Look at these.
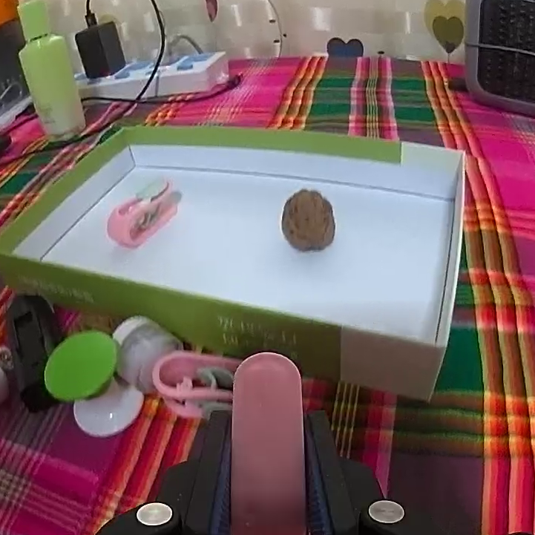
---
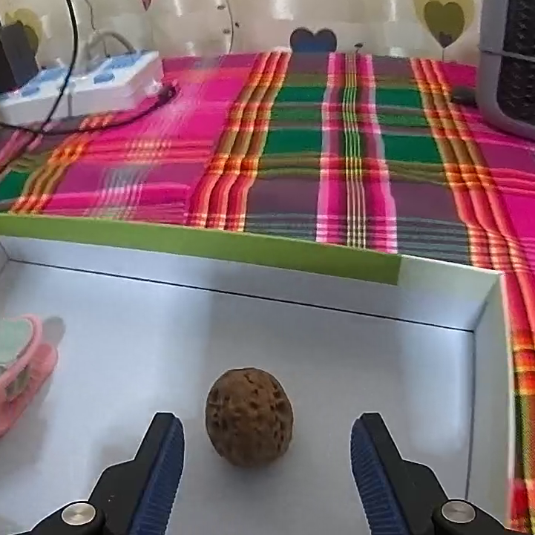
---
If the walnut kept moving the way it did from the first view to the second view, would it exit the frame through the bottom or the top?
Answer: the bottom
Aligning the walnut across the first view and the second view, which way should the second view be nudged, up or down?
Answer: up
